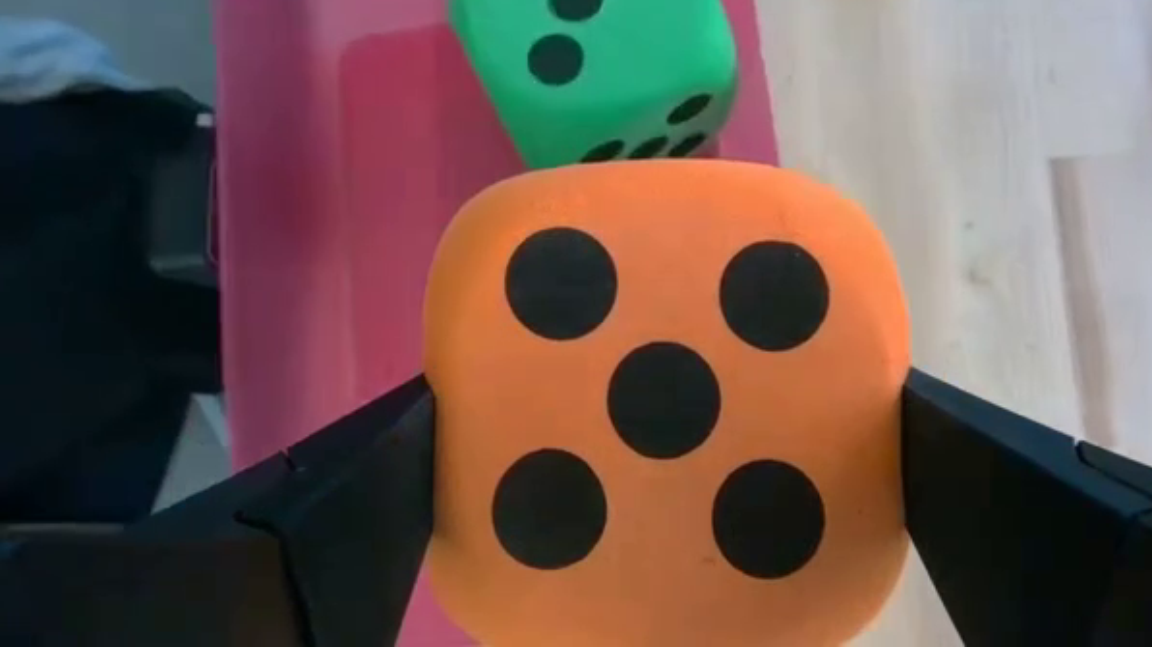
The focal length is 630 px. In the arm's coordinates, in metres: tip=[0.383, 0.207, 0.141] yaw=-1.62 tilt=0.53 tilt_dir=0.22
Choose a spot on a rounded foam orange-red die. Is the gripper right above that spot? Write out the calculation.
Rounded foam orange-red die: at (667, 456)
Where the gripper would land: (676, 404)
Offset right in the picture ≈ 0.000 m
Offset up in the picture ≈ -0.007 m
Picture right, in the arm's axes = (cos(yaw), sin(yaw)) = (cos(-1.62), sin(-1.62)) = (-0.049, -0.999)
Picture up, in the arm's axes = (-sin(yaw), cos(yaw)) = (0.999, -0.049)
Move = offset right × picture right + offset up × picture up = 0.000 × (-0.049, -0.999) + (-0.007) × (0.999, -0.049) = (-0.007, 0.000) m
Goal = tip + move = (0.383, 0.207) + (-0.007, 0.000) = (0.376, 0.207) m
Length of the move = √((-0.007)² + 0.000²) = 0.007 m
Lined up (within 0.02 m)? 0.007 < 0.02, so yes
